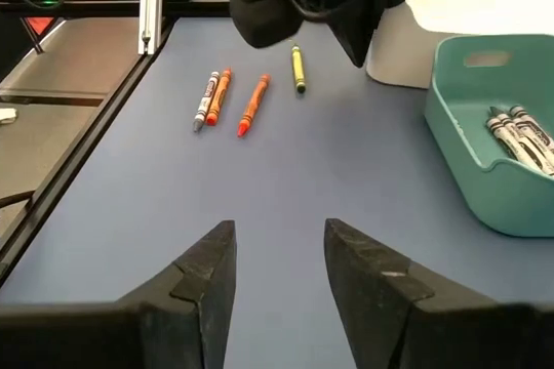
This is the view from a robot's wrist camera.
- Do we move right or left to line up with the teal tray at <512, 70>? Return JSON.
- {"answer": "right"}
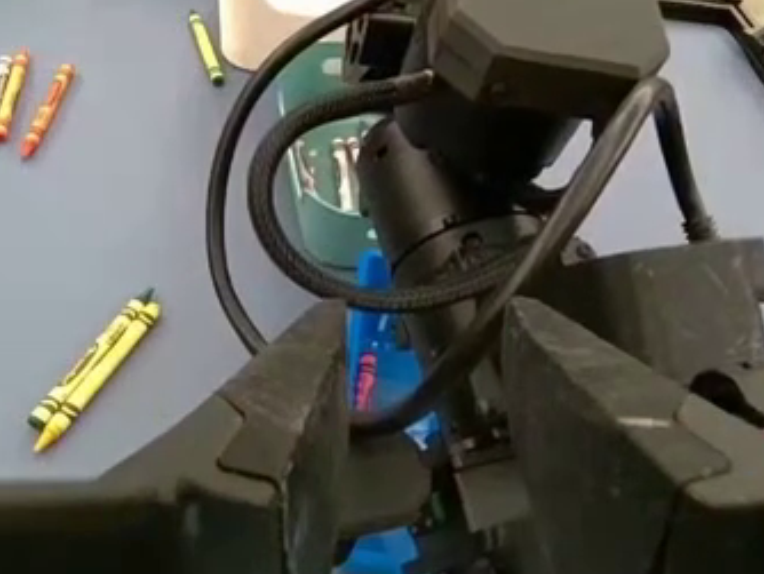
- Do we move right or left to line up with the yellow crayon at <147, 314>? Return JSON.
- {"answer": "left"}
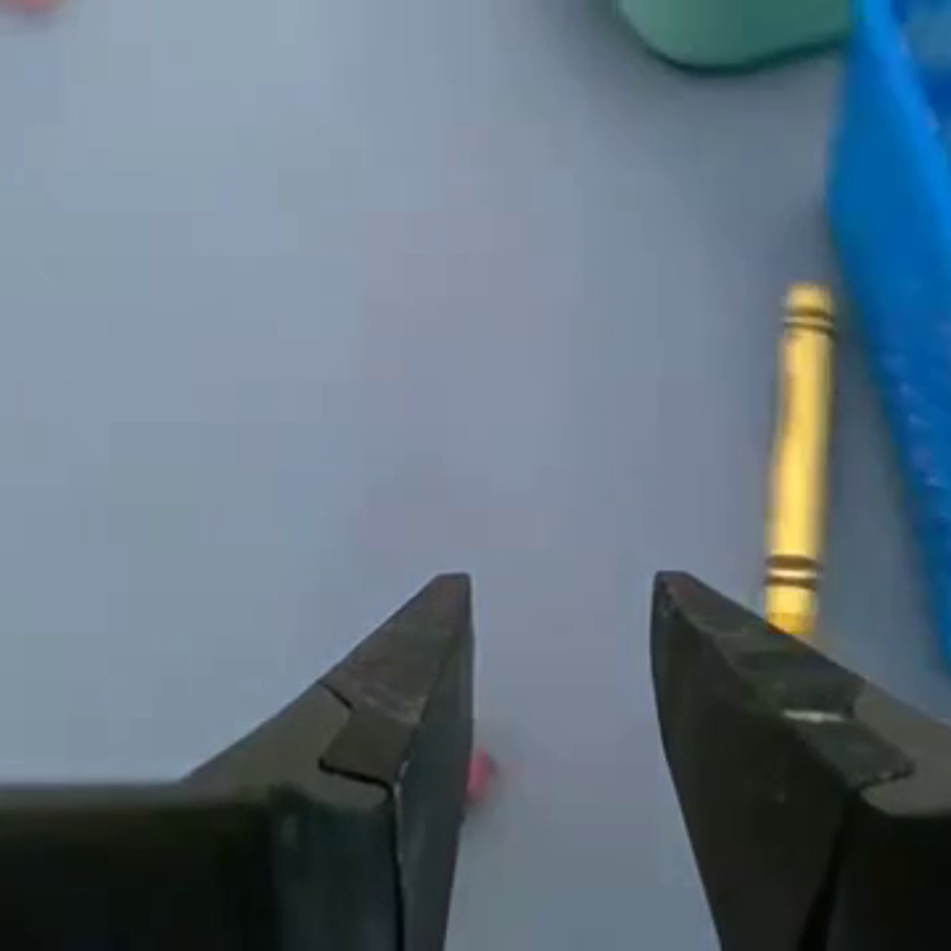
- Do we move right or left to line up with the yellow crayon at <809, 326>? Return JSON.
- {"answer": "right"}
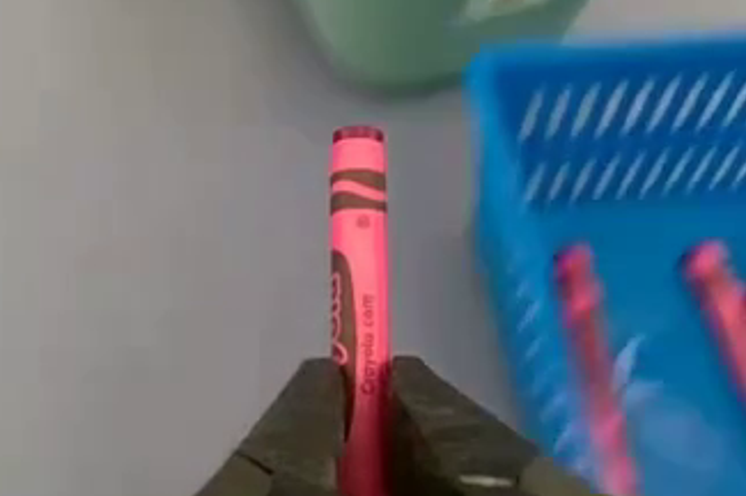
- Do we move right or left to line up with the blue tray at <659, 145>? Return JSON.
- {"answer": "right"}
